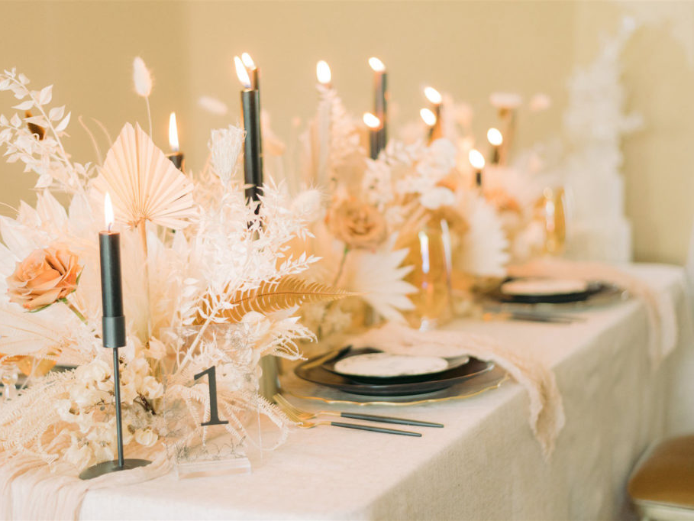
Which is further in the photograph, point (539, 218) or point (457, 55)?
point (457, 55)

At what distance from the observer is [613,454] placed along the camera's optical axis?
63.6 inches

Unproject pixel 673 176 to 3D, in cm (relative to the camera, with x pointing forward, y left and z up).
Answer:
(286, -126, 33)

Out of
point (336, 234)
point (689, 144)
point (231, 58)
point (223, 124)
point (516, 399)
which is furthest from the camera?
point (689, 144)

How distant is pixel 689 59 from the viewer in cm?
276

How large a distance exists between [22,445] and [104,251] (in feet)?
0.87

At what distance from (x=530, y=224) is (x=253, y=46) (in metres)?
1.00

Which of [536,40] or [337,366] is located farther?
[536,40]

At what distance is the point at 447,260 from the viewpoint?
1.60 metres

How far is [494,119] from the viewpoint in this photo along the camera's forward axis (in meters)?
3.02

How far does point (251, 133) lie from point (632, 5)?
2.28 m

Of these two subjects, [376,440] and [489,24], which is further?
[489,24]

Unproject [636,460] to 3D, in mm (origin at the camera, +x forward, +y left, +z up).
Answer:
(1831, -716, -494)

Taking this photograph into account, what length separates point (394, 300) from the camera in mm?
1400

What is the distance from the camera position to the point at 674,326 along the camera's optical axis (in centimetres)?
202

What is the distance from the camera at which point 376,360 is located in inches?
47.2

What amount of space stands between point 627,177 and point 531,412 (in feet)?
6.73

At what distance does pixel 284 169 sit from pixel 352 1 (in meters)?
0.99

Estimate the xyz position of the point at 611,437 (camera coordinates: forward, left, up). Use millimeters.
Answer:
(1608, -576, -385)

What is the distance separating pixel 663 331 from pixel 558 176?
42.6 inches

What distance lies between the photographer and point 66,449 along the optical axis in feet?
2.84

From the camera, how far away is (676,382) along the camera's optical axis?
234 centimetres

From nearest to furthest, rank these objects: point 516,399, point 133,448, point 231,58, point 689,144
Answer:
point 133,448 → point 516,399 → point 231,58 → point 689,144
